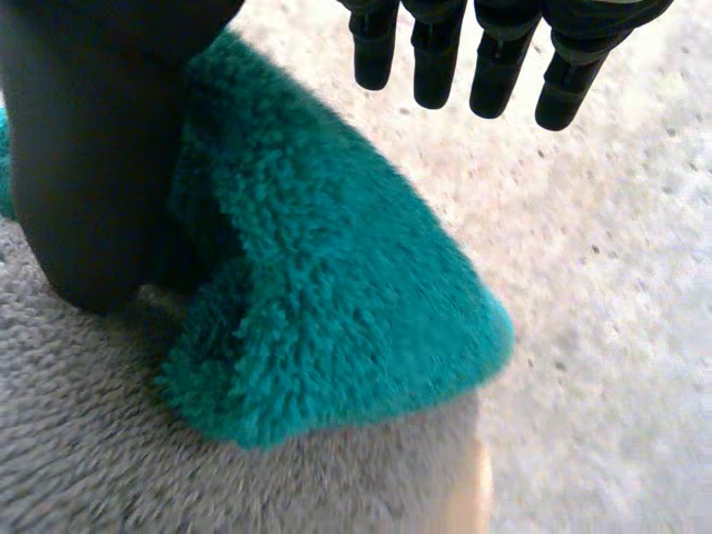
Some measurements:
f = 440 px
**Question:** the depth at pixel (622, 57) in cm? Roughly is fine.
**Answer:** ~54 centimetres

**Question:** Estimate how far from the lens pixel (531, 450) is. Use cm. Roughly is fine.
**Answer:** ~49 centimetres

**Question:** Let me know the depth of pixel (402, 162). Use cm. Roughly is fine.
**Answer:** ~57 centimetres

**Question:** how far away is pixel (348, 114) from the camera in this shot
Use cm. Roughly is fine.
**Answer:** ~59 centimetres

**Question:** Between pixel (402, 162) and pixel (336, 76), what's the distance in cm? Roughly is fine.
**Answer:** ~16 centimetres

